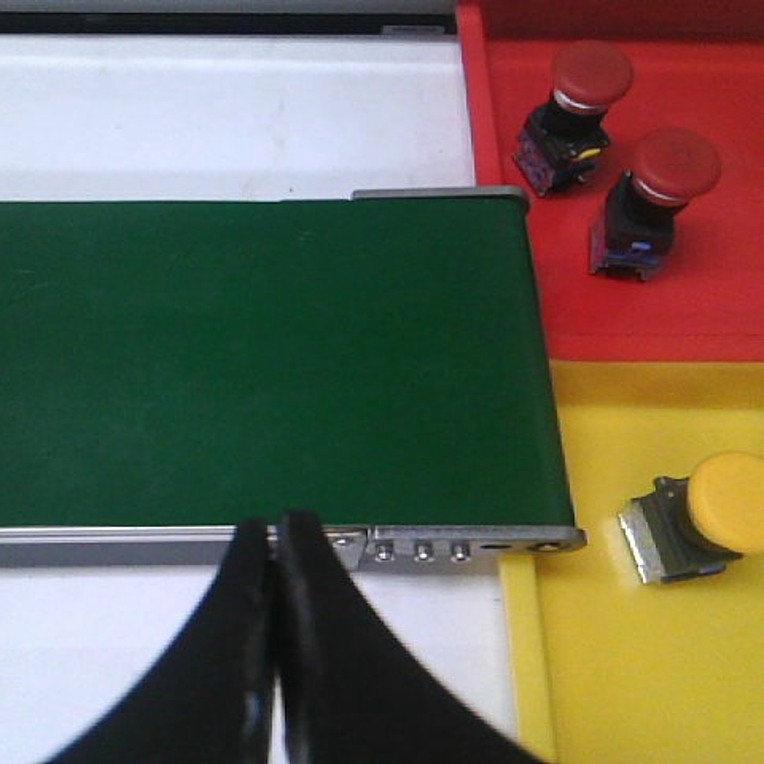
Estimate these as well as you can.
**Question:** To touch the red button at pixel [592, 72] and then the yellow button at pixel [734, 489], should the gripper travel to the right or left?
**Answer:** right

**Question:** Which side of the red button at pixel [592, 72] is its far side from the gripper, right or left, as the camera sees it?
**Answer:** right

